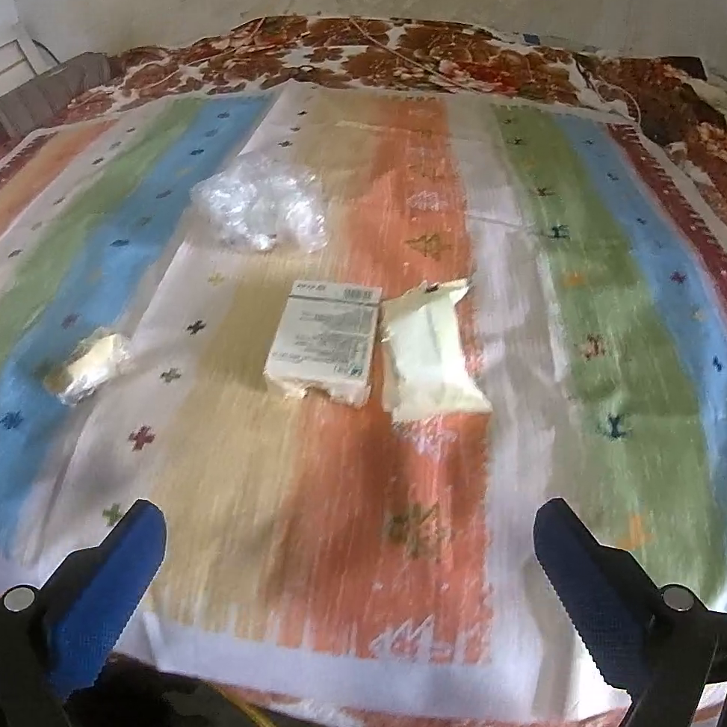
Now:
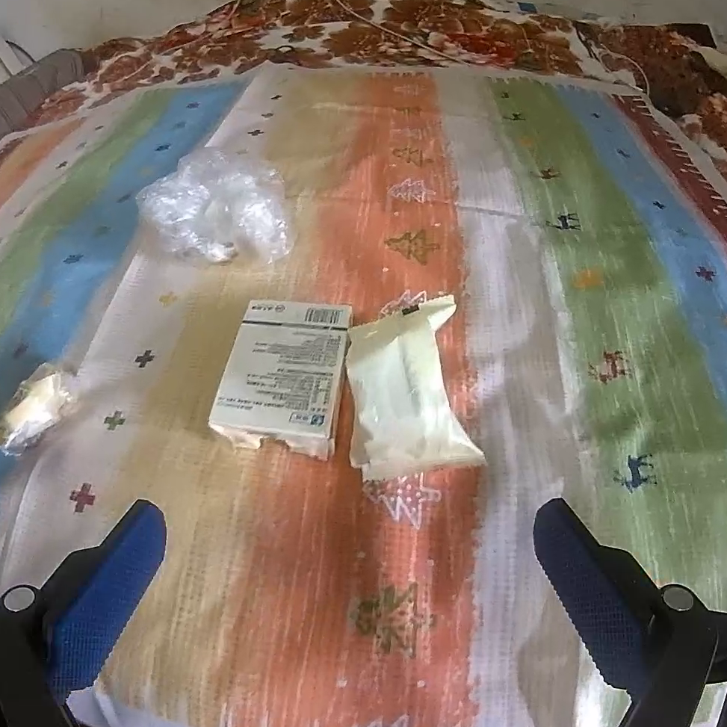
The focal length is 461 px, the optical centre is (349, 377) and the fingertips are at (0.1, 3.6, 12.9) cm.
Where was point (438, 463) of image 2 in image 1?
[454, 410]
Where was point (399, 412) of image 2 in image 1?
[426, 362]
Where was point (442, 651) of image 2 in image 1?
[461, 560]
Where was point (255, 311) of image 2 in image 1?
[299, 288]
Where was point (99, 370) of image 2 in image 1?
[153, 335]
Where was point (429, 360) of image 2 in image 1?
[450, 324]
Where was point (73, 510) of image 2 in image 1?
[132, 448]
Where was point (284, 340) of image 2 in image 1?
[326, 311]
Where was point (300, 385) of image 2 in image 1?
[341, 345]
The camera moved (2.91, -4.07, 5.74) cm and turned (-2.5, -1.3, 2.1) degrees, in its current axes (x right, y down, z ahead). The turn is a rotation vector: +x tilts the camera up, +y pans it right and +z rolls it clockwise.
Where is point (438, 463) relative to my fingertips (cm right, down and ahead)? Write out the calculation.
Same point in image 1: (454, 410)
Lens distortion: small
Without the rotation = (454, 410) rotated by (2.5, 1.3, -2.1) degrees = (466, 386)
Shift in y = 386 − 463 = -77 px
Pixels from centre = 386 − 377 = 9 px
Depth = (focal length × move down − pixels from centre × move ahead) / shift = (461 × (-4.07) − 9 × 5.74) / (-77) = (-1876.27 − 51.66) / (-77) = -1927.93 / (-77) = 25.0 cm
Right of the camera ≈ 5.0 cm
Down from the camera ≈ 4.8 cm
Offset = (right, down, depth) − fingertips = (5.0, 4.8, 25.0) − (0.1, 3.6, 12.9) = (4.9, 1.2, 12.1) cm
Between the fingers? no
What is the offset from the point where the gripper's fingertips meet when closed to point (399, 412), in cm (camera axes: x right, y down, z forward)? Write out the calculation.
Same point in image 1: (426, 362)
Lens distortion: small
Without the rotation = (426, 362) rotated by (2.5, 1.3, -2.1) degrees = (436, 339)
Shift in y = 339 − 412 = -73 px
Pixels from centre = 339 − 377 = -38 px
Depth = (focal length × move down − pixels from centre × move ahead) / shift = (461 × (-4.07) − (-38) × 5.74) / (-73) = (-1876.27 − (-218.12)) / (-73) = -1658.15 / (-73) = 22.7 cm
Right of the camera = (x − centre x) × depth / focal length = (399 − 349) × 22.7 / 461 = 2.5 cm
Down from the camera = (y − centre y) × depth / focal length = (412 − 377) × 22.7 / 461 = 1.7 cm
Offset = (right, down, depth) − fingertips = (2.5, 1.7, 22.7) − (0.1, 3.6, 12.9) = (2.4, -1.9, 9.8) cm
Between the fingers? no
